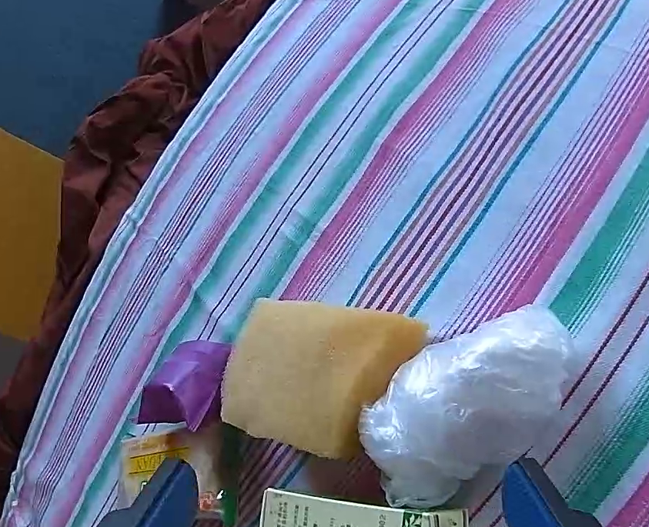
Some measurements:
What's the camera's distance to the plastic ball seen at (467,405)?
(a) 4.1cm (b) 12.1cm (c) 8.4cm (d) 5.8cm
(b)
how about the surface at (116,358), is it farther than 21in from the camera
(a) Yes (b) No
(b)
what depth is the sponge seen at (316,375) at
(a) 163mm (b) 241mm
(a)
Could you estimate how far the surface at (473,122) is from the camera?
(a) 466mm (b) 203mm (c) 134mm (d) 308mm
(b)
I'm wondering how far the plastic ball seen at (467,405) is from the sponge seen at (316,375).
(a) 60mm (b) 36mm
(a)
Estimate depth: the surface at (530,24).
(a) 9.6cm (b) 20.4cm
(b)
